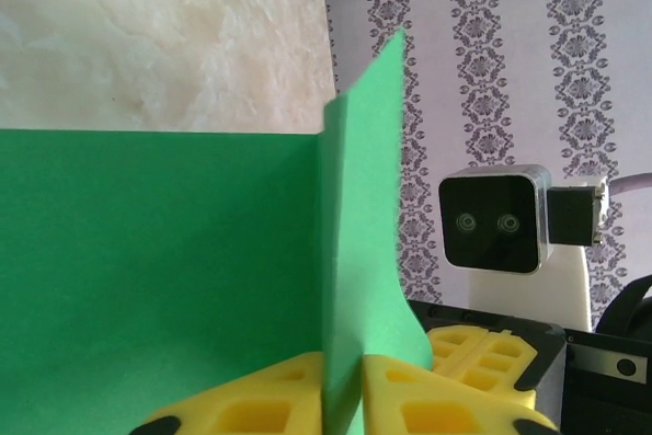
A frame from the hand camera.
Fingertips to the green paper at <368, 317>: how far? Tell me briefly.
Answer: From the fingertips, the distance to the green paper at <368, 317> comes to 0.017m.
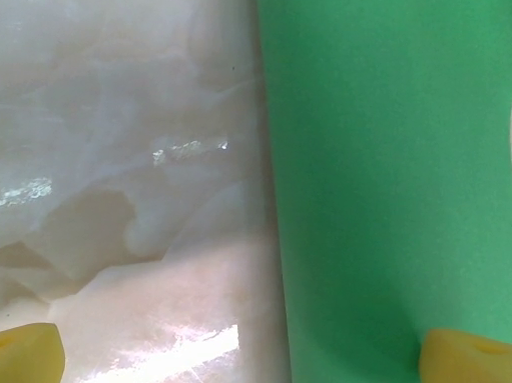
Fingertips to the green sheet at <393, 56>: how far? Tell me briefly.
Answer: From the fingertips, the distance to the green sheet at <393, 56> comes to 0.084m.
